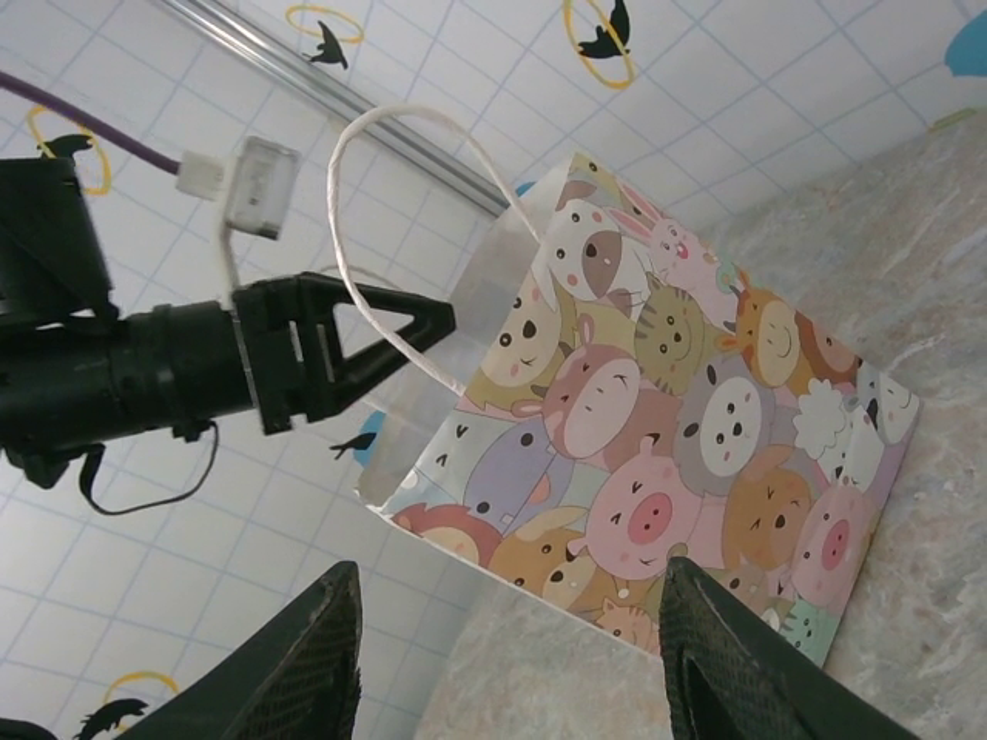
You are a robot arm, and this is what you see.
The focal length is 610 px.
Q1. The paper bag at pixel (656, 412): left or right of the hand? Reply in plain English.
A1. To reach the paper bag at pixel (656, 412), the hand has to go right.

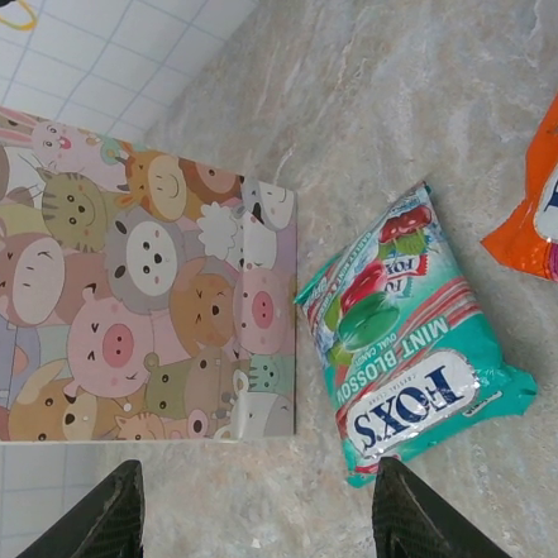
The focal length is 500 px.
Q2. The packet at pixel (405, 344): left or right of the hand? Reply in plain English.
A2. To reach the packet at pixel (405, 344), the hand has to go right.

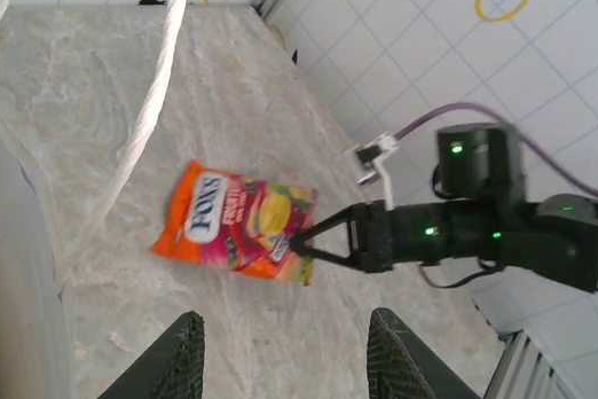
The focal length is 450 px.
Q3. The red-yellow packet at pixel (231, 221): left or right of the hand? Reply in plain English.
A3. To reach the red-yellow packet at pixel (231, 221), the hand has to go left.

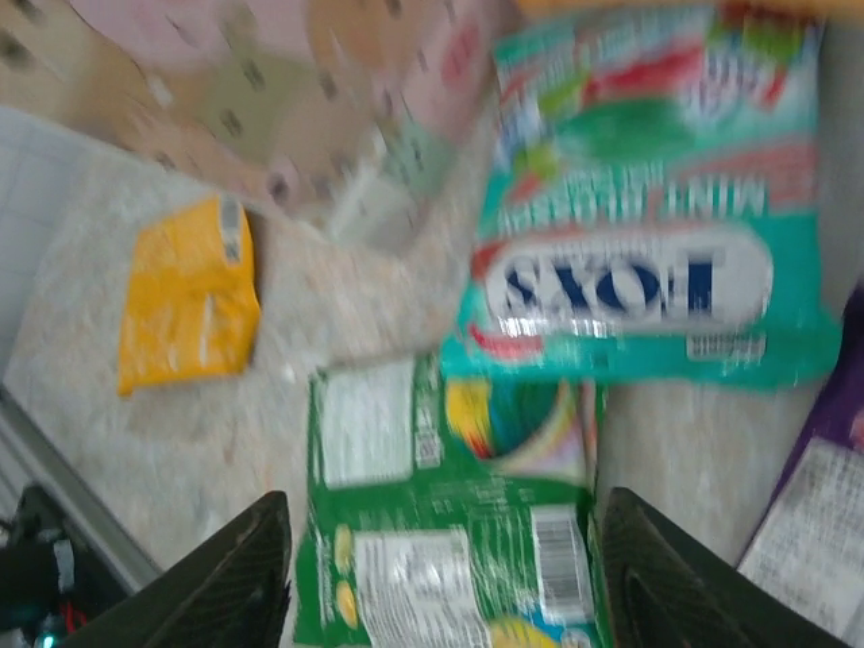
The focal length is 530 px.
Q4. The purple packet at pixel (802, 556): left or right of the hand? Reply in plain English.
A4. To reach the purple packet at pixel (802, 556), the hand has to go right.

